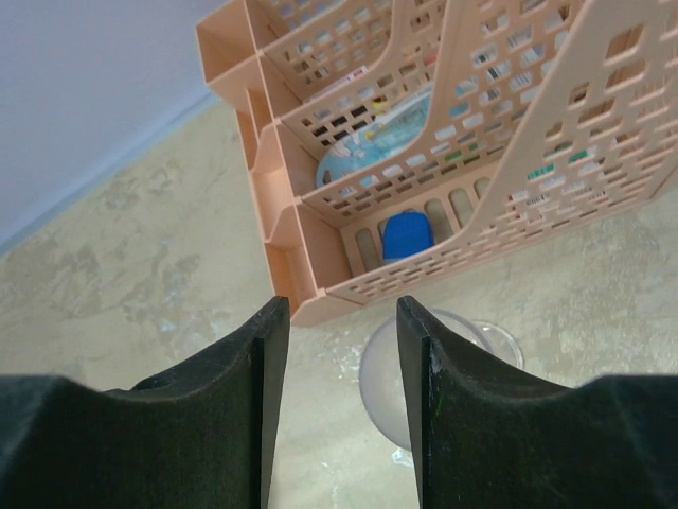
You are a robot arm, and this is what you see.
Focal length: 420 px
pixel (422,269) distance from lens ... 329 millimetres
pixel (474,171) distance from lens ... 372 millimetres
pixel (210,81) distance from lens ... 411 millimetres
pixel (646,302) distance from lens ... 308 millimetres
